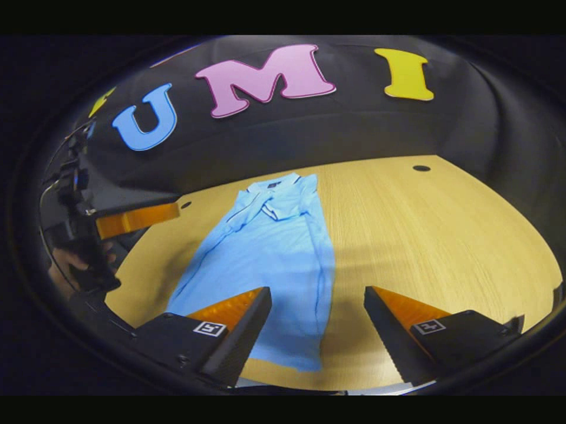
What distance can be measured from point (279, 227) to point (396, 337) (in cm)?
34.0

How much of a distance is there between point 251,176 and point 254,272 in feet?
1.689

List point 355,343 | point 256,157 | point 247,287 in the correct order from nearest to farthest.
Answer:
point 355,343
point 247,287
point 256,157

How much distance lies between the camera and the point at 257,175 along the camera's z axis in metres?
0.704

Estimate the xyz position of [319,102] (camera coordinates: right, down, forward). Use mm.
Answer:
(85, -375, 418)

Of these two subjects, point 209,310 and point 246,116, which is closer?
point 209,310

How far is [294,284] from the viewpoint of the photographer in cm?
24.6

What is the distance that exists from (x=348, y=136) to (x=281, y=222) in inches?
15.53

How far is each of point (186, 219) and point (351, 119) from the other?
0.690 m

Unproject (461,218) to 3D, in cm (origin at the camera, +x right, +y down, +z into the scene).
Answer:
(35.3, 0.4, 21.5)

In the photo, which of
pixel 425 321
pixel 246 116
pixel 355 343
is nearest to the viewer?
pixel 425 321

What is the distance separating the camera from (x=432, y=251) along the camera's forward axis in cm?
20.0

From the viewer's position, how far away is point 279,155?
616 mm

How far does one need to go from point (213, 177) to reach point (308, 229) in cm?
56.6

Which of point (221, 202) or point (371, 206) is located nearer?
point (371, 206)

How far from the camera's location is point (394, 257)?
22.5cm

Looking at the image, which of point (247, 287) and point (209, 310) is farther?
point (247, 287)

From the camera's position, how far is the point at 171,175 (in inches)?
27.12

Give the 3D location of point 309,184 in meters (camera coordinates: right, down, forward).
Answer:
(0.076, -0.091, 0.515)

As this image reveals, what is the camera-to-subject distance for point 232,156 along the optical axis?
63.1 centimetres

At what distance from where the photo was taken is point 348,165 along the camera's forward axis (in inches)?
22.10

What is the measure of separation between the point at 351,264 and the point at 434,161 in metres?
0.574

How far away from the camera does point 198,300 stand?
266 mm
